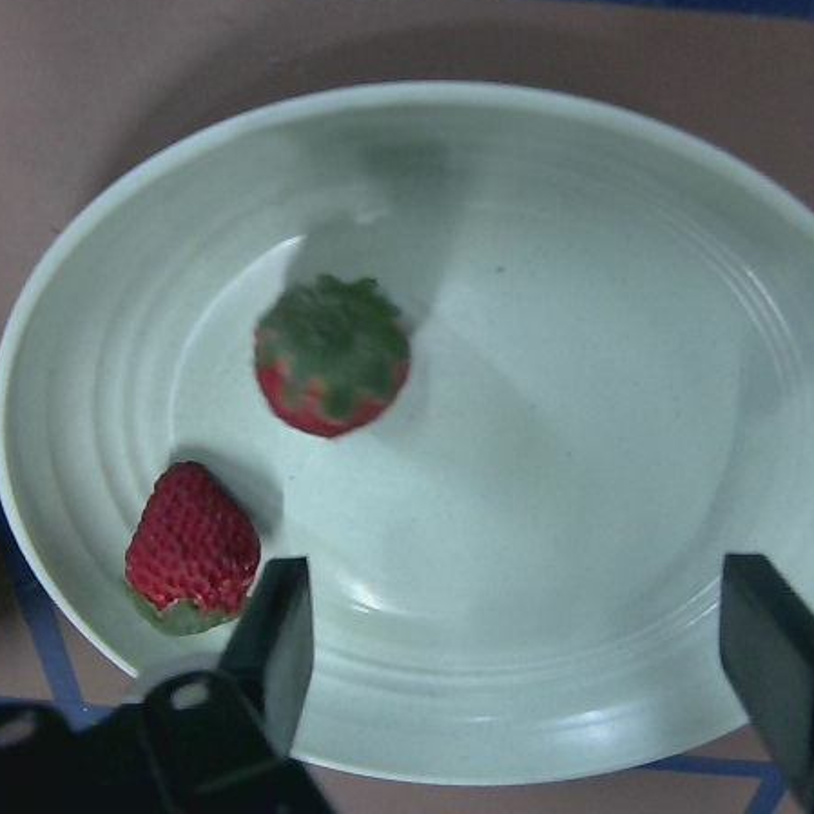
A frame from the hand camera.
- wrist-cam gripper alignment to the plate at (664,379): 3.2 centimetres to the right / 3.3 centimetres up.
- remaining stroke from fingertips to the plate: 2.9 centimetres.
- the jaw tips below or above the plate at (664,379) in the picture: Below.
